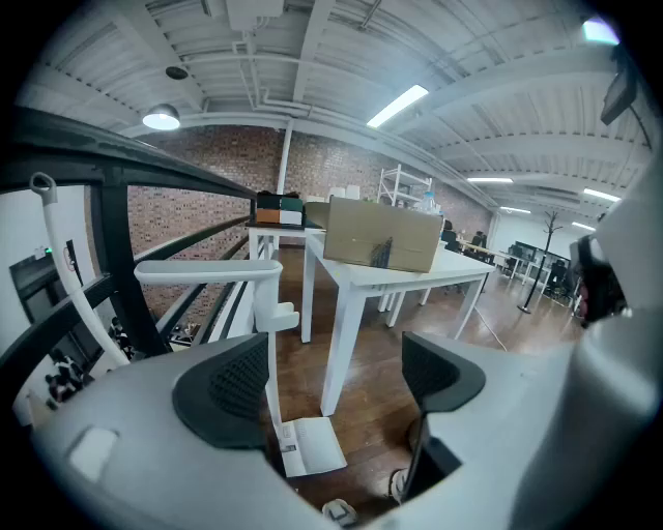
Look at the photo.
Depth to the spot at (432, 326), please. (in cm) No need to be exact. Just the number. 134
Estimate the distance that separates the spot at (348, 146) and the cardboard box at (381, 236). (in cm) No need to be exact. Just the number. 356
